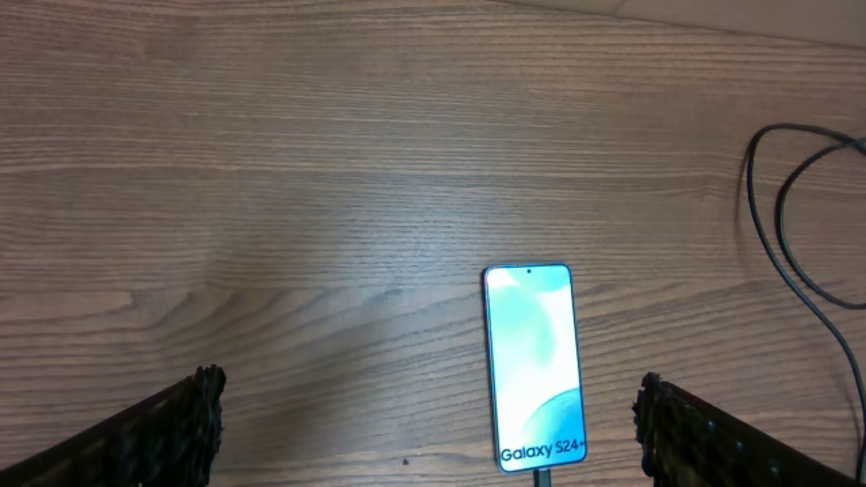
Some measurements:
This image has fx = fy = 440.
### Does the phone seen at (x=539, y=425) appear on the right-hand side relative to the gripper?
yes

### In this picture, how far from the camera is the phone?
about 342 millimetres

